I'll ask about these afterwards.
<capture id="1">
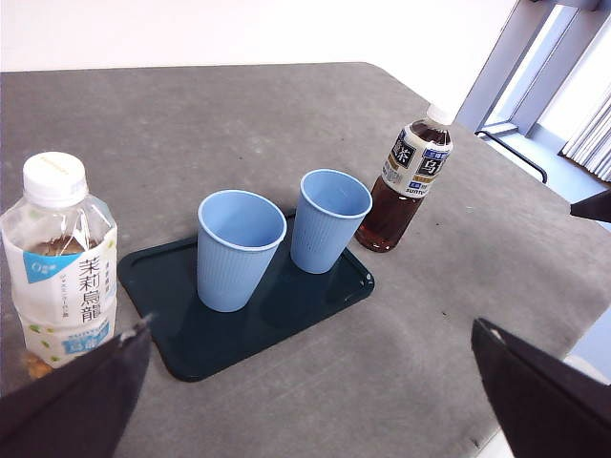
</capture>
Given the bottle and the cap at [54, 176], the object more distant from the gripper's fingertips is the bottle.
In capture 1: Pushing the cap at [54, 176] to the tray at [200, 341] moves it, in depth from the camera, farther
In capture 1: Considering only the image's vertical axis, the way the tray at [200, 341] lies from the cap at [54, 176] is down.
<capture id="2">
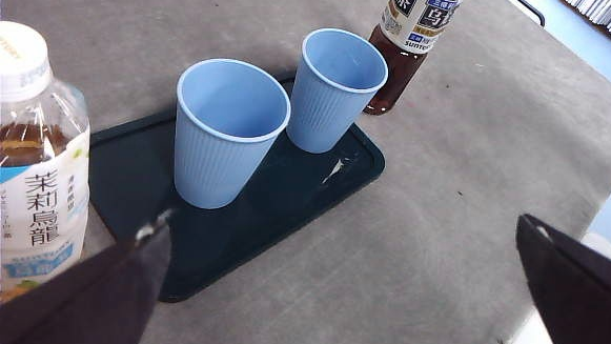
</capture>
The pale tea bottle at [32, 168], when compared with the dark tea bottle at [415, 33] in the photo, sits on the left.
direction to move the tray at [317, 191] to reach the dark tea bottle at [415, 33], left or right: right
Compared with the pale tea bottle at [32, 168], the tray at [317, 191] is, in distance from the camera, farther.
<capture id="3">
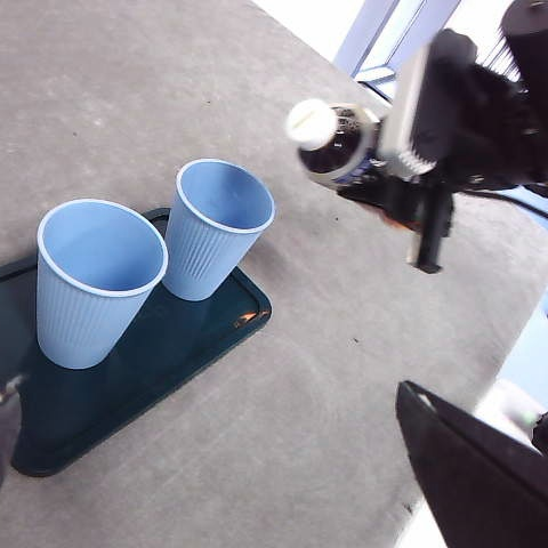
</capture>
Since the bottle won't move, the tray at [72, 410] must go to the right in the image to meet it.
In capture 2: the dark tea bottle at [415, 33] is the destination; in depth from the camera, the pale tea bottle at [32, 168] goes farther
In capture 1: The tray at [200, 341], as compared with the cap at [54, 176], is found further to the right in the image.
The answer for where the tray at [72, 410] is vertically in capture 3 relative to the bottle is down.
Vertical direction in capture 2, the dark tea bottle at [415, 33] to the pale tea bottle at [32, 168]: down.
